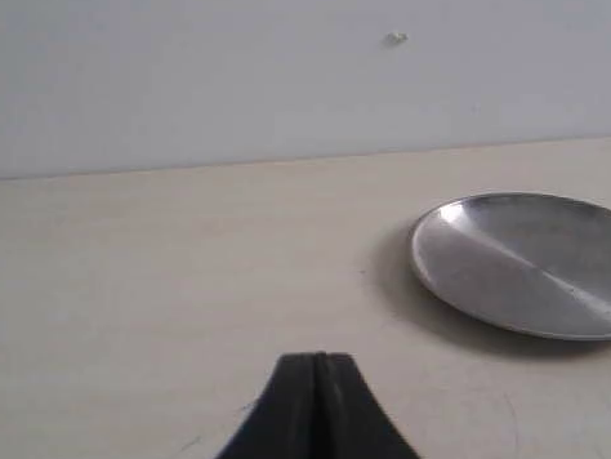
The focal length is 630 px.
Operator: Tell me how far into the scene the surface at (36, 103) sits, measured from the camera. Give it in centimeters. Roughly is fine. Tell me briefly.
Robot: The depth of the surface at (36, 103) is 64cm.
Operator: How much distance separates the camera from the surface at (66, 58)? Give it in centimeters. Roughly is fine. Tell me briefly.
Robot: The range from the camera to the surface at (66, 58) is 61cm.
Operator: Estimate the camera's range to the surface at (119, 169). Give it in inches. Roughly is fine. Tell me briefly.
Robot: The range from the camera to the surface at (119, 169) is 27in.
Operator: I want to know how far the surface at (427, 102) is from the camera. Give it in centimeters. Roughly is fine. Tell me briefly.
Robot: The camera is separated from the surface at (427, 102) by 68cm.
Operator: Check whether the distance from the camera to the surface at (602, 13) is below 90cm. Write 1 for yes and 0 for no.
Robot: 1
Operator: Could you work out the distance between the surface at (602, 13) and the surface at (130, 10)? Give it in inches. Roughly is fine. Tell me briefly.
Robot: The actual distance between the surface at (602, 13) and the surface at (130, 10) is close to 18in.
